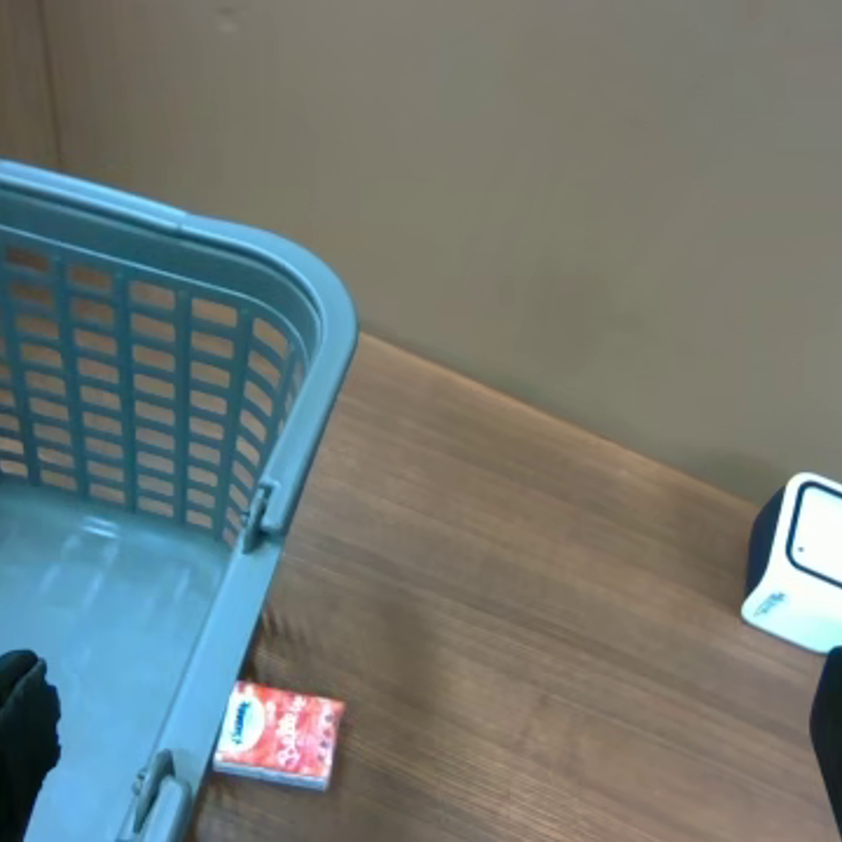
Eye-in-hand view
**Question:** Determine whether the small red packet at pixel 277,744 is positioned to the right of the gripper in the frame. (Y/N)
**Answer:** N

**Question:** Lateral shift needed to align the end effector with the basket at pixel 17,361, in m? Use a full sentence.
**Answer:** To be in line with the basket at pixel 17,361, the fingertips should slide 0.251 meters left.

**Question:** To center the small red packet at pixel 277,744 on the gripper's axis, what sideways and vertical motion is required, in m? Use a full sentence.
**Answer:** In the end effector's frame, pointing the fingers straight at the small red packet at pixel 277,744 calls for a shift of 0.099 meters left and 0.313 meters down.

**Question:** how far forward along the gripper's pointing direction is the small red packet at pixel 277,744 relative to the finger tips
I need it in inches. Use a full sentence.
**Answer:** Along the tool axis, the small red packet at pixel 277,744 sits beyond the tool tip by 10.3 inches.

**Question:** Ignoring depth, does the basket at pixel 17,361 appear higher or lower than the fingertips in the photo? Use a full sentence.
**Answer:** In the photo, the basket at pixel 17,361 appears higher than the fingertips.

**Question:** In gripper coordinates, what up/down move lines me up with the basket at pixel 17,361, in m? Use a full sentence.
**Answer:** The up/down offset of the basket at pixel 17,361 from the tool axis, in the gripper's frame, is 0.093 meters down.

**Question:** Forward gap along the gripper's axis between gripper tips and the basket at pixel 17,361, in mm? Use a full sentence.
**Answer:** Counting only the direction the gripper points, the basket at pixel 17,361 is ahead of the jaw tips by 350 millimeters.

